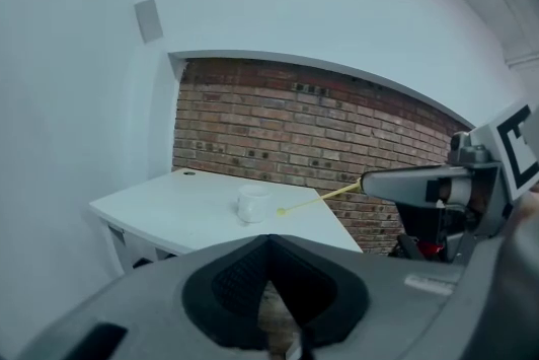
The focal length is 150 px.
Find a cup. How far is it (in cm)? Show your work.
Position in the image: (252, 197)
Edges: (239, 203), (268, 204)
Apparent span = √((268 − 239)² + (204 − 203)²) = 29 px
True span ≈ 8.2 cm
Distance = focal length × true span ÷ apparent span = 150 × 8.2 ÷ 29 = 42.4 cm
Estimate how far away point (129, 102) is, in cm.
59.5
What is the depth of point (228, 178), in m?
0.792
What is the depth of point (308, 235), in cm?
38.4
